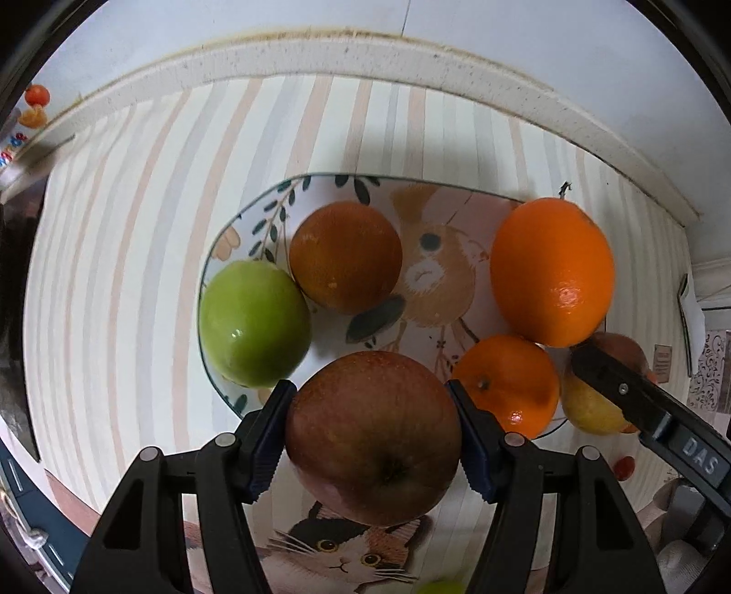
<question>Suppose someone exchanges the positions of the mandarin at pixel (507,384) and the green apple at pixel (254,322); where would the green apple at pixel (254,322) sit relative to the mandarin at pixel (507,384) in the photo, left or right?</question>
<answer>right</answer>
<question>Does hugging the left side of the frame give less or more clearance from the green apple at pixel (254,322) than hugging the right side?</question>
<answer>less</answer>
<question>If this photo were mirrored horizontally, would the mandarin at pixel (507,384) appear to the left or right of the red apple at pixel (373,439)?</question>
<answer>left</answer>
<question>If the large orange at pixel (553,272) were moved to the other side of the red apple at pixel (373,439), which way would it travel in the picture, left or right?</question>
<answer>left</answer>
<question>Towing the green apple at pixel (254,322) and the red apple at pixel (373,439) away from the lens together, is the red apple at pixel (373,439) the trailing one?</question>
<answer>yes</answer>
<question>Suppose a haze effect is added that grows stronger toward the top of the picture; which of the red apple at pixel (373,439) or the green apple at pixel (254,322) looks hazier?</question>
<answer>the green apple</answer>
